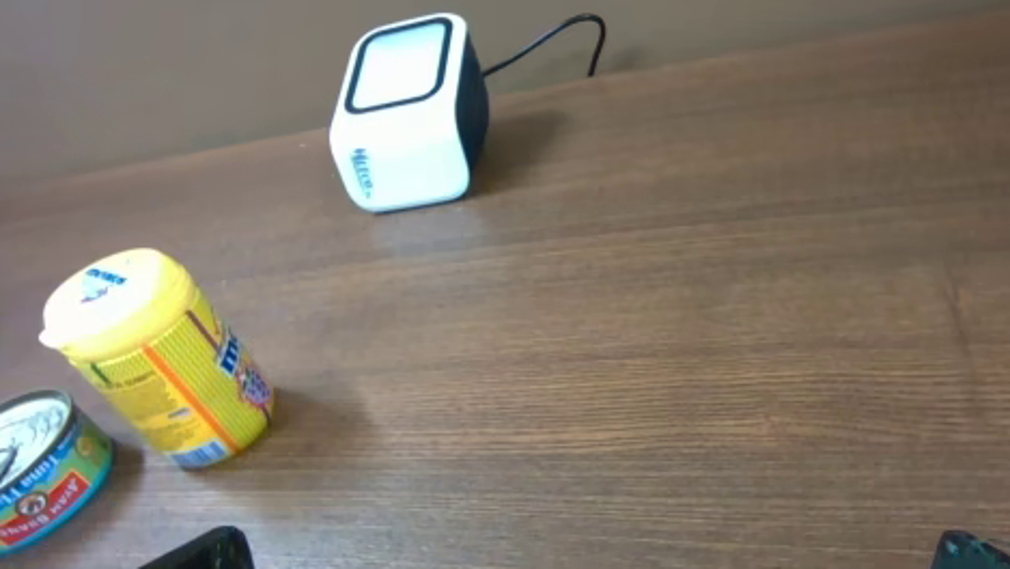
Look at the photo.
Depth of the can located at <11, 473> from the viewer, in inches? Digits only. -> 12
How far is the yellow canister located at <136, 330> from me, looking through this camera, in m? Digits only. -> 0.28
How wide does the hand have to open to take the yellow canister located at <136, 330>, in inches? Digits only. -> 2
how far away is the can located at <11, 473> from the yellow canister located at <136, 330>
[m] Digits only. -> 0.10
